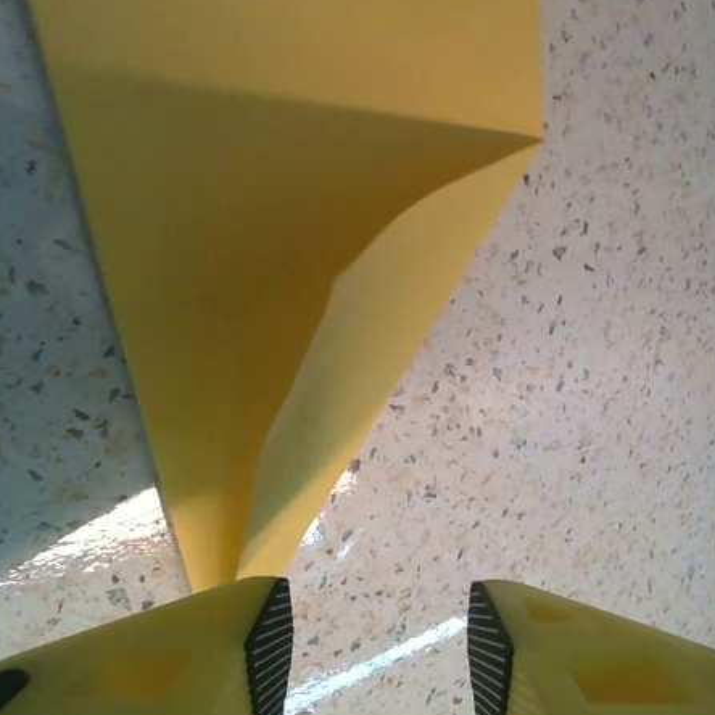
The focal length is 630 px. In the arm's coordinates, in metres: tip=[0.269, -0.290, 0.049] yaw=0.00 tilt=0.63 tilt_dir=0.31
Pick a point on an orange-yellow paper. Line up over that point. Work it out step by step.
Orange-yellow paper: at (298, 161)
Spot straight below the gripper: (268, 502)
Error right in the picture ≈ 0.009 m
Error up in the picture ≈ 0.064 m
Picture right, in the arm's axes = (cos(yaw), sin(yaw)) = (cos(0.00), sin(0.00)) = (1.000, 0.000)
Picture up, in the arm's axes = (-sin(yaw), cos(yaw)) = (0.000, 1.000)
Move = error right · picture right + error up · picture up = 0.009 · (1.000, 0.000) + 0.064 · (0.000, 1.000) = (0.009, 0.064) m
Target = tip + move = (0.269, -0.290) + (0.009, 0.064) = (0.278, -0.226) m
Length of the move = √(0.009² + 0.064²) = 0.065 m
Lined up before moving (within 0.02 m)? 0.065 ≥ 0.02, so no
